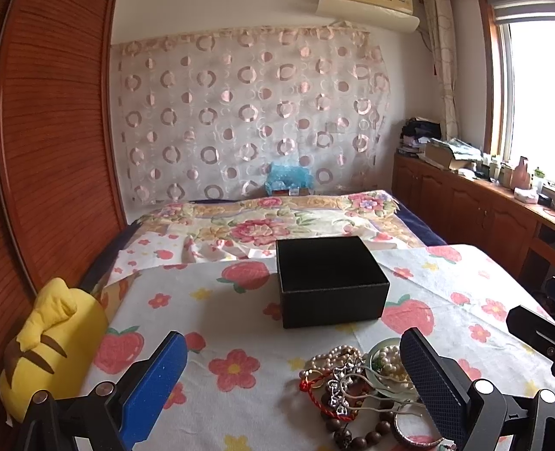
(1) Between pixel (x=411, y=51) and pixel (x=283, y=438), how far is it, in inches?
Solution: 107.8 inches.
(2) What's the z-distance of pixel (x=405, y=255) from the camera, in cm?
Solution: 44.4 centimeters.
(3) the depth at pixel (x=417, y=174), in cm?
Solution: 191.8 centimeters.
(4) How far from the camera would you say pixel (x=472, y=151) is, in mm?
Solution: 1469 millimeters.
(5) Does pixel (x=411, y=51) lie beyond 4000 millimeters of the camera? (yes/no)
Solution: No.
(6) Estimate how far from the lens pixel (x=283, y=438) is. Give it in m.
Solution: 0.174 meters.
